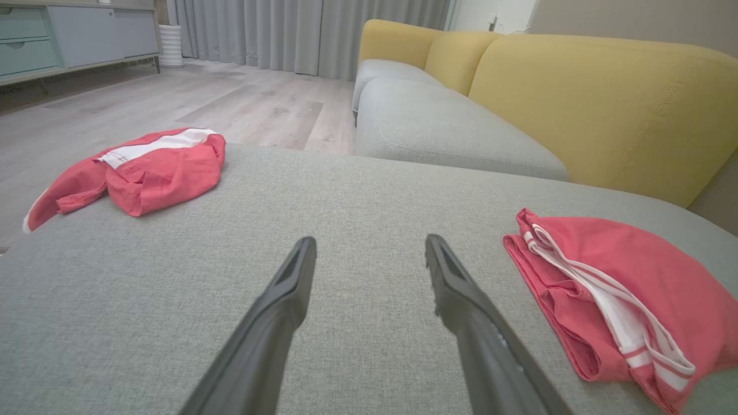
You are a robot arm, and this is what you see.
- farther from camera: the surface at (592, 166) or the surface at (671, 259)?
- the surface at (592, 166)
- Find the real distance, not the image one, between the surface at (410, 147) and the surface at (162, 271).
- approximately 59.7 cm
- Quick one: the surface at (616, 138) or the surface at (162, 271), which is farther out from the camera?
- the surface at (616, 138)
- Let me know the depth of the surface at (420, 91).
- approximately 122.6 cm
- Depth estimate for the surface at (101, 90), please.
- approximately 182.9 cm
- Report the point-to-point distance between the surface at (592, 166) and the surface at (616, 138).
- approximately 8.8 cm
